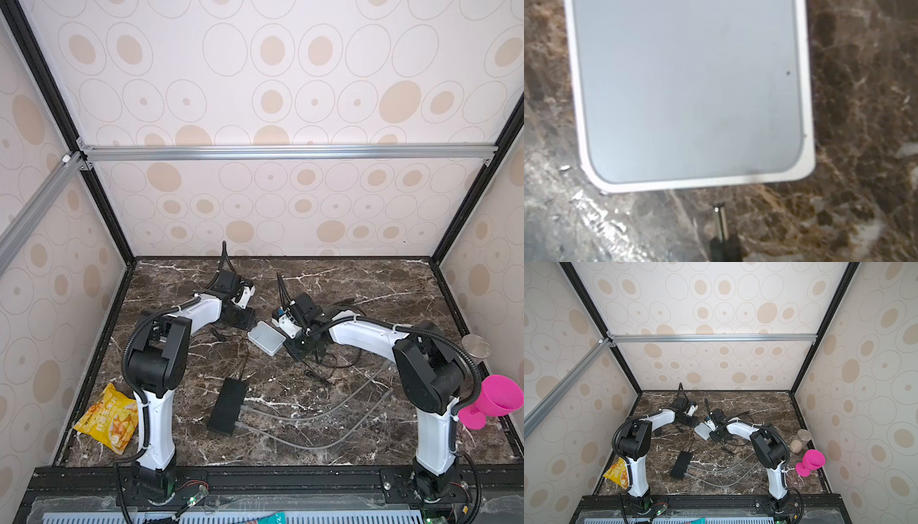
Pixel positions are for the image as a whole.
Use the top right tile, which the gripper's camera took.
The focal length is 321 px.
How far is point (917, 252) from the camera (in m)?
0.11
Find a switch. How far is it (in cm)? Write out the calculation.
Position in the image: (683, 16)
Edges: (565, 19), (805, 5)
Span in pixels = √((805 - 565)² + (19 - 5)²) = 240 px
Physical span ≈ 7.0 cm
Distance from the camera = focal length · physical span / span in pixels = 321 · 7.0 / 240 = 9.4 cm
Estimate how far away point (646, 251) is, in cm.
11.9
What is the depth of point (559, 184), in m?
0.12
